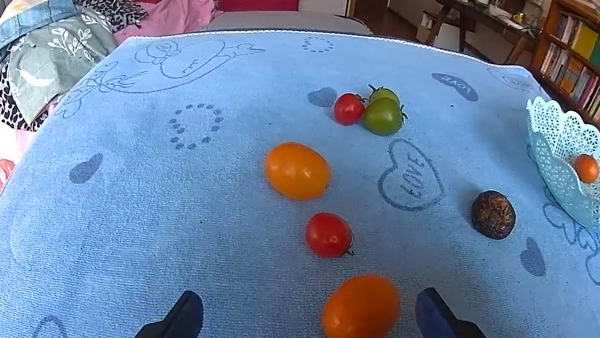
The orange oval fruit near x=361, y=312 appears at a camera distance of 5.0 inches.
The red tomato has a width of 1.1 inches.
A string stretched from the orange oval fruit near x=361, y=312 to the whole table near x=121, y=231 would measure 6.1 inches.
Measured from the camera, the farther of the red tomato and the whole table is the red tomato.
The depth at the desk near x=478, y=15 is 56.0 inches.
